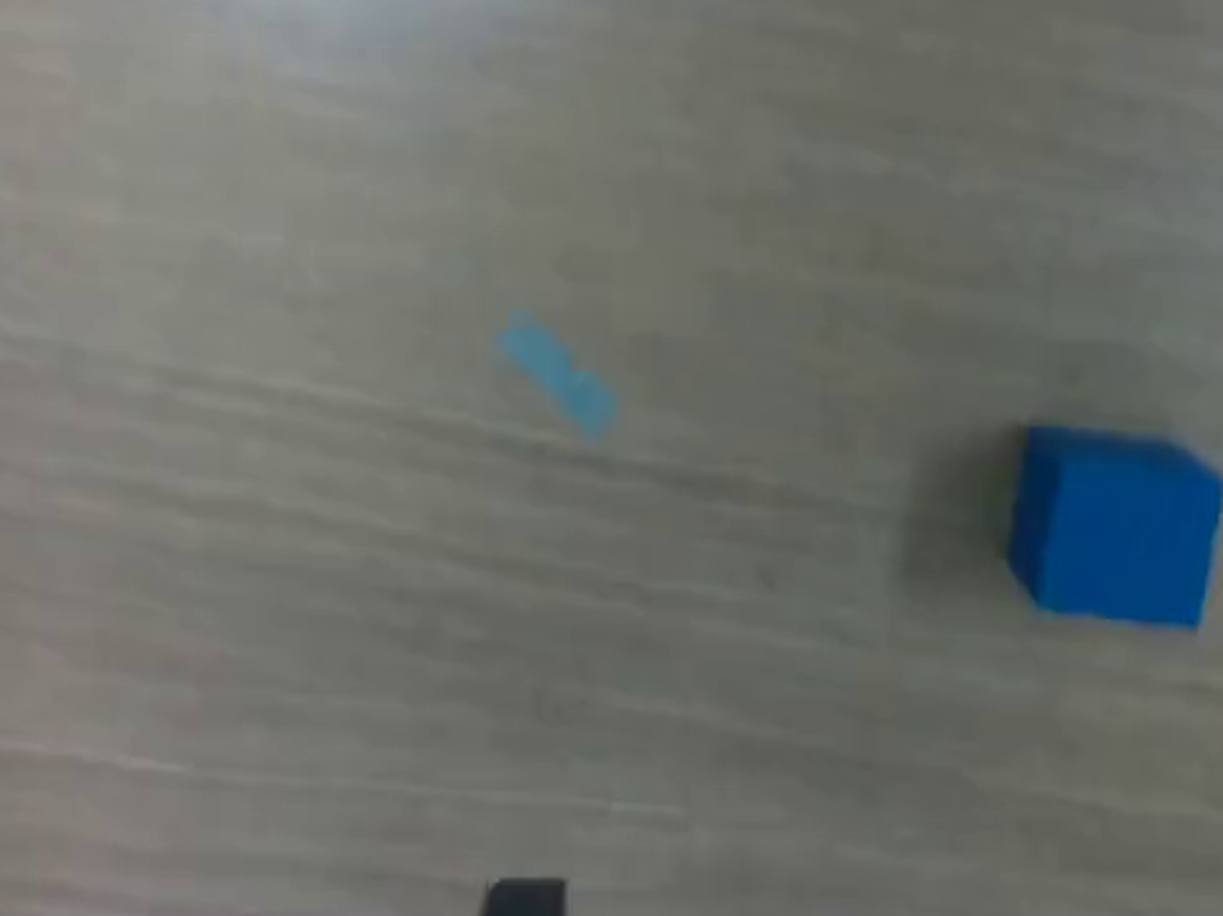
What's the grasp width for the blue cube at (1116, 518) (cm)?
The blue cube at (1116, 518): about 3.1 centimeters.

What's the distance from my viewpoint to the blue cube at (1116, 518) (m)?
I'd estimate 0.239 meters.

